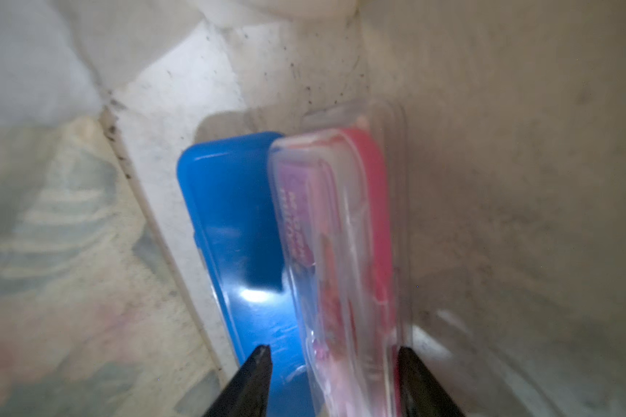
What is the two-direction offset between the gripper axis and the blue case at <233, 226>? Reply in plain English.
=> To line the gripper up with the blue case at <233, 226>, it should move 4.3 cm to the left and 4.1 cm up.
What's the forward offset of the blue case at <233, 226> from the fingertips along the tool axis? Reply in plain English.
=> Along where the gripper points, the separation between its tips and the blue case at <233, 226> is 2.3 cm.
